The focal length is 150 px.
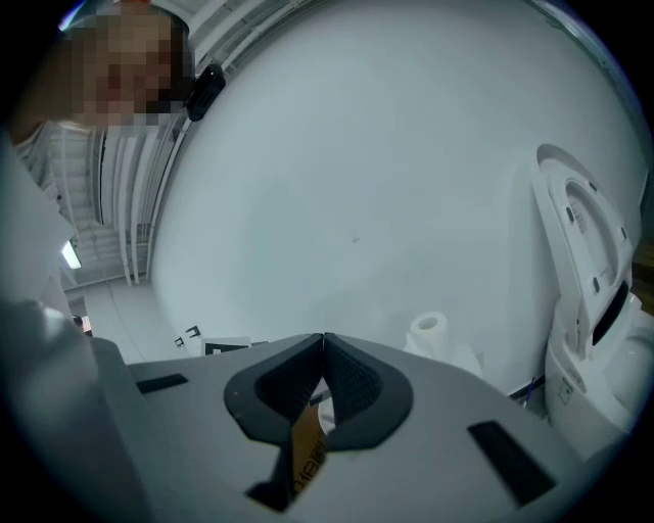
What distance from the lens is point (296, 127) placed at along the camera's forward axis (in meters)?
0.497

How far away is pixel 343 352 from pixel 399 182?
47.5 centimetres

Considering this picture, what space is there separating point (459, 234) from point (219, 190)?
3.633 ft

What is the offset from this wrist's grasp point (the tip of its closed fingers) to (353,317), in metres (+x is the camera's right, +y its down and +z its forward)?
(0.099, 0.153, 0.417)

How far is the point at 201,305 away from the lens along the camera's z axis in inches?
40.68

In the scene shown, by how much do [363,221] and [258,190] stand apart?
1.565 feet

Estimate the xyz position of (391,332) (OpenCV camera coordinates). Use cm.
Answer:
(22.2, 25.1, 47.7)

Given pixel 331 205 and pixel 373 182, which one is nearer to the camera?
pixel 373 182

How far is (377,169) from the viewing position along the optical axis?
422mm

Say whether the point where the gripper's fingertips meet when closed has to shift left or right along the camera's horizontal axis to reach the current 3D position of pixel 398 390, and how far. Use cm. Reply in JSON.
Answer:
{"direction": "right", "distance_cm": 3.5}

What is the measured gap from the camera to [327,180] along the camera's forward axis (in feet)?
1.600

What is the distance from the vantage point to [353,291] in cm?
51.1

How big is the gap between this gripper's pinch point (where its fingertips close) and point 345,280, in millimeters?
415

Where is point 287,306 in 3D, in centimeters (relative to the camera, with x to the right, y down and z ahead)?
(-16.9, 20.5, 63.4)

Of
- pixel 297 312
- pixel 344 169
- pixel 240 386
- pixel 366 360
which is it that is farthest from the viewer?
pixel 297 312

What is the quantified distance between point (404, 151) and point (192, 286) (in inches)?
64.29

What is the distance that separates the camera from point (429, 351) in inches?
8.46

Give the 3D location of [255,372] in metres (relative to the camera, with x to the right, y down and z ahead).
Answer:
(-0.031, 0.050, 0.055)

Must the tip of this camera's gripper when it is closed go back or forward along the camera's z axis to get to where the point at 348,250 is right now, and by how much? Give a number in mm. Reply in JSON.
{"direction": "forward", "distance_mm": 389}

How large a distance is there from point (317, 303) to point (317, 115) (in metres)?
0.722

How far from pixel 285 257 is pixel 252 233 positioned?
0.212 metres

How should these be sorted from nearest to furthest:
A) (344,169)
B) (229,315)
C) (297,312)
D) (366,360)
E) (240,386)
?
1. (240,386)
2. (366,360)
3. (344,169)
4. (297,312)
5. (229,315)

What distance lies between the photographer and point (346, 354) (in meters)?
0.079

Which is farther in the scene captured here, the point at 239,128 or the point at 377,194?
the point at 239,128

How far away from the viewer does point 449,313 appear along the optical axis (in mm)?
400

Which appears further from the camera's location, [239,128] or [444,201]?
[239,128]

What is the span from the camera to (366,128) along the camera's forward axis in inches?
16.08
